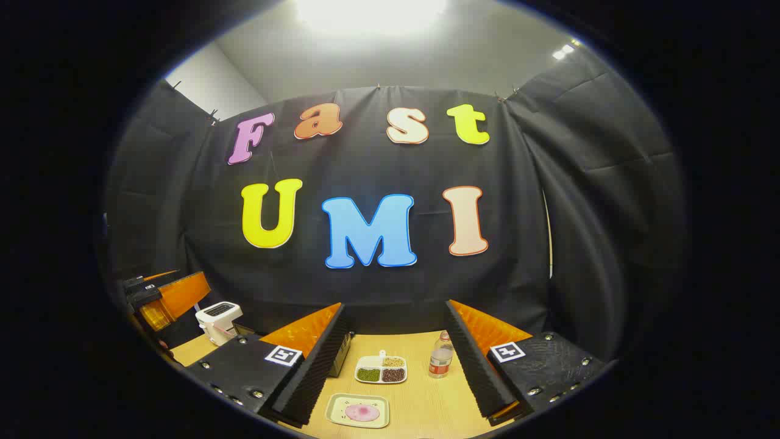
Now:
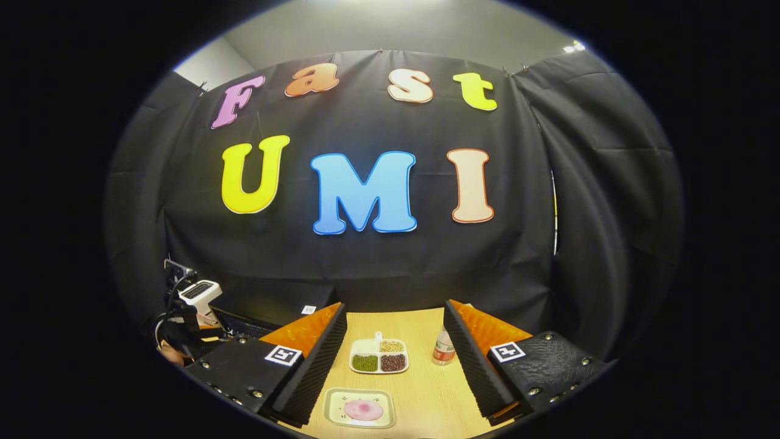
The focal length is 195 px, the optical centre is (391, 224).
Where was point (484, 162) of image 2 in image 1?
[478, 198]
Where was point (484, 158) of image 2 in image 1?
[477, 194]
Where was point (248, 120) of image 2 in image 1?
[263, 160]
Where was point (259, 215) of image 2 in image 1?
[277, 249]
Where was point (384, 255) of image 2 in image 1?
[389, 285]
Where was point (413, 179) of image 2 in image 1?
[412, 219]
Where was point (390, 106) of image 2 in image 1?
[389, 147]
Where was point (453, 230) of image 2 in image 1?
[450, 262]
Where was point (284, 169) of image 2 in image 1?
[298, 210]
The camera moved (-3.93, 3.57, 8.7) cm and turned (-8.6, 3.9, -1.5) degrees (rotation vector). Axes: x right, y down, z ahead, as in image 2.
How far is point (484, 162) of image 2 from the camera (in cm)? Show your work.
In image 1: (478, 198)
Lens distortion: too large to triangulate
Depth by eye ≈ 60.8 cm
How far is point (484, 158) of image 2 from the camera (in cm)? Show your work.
In image 1: (477, 194)
Lens distortion: too large to triangulate
Depth by eye ≈ 60.4 cm
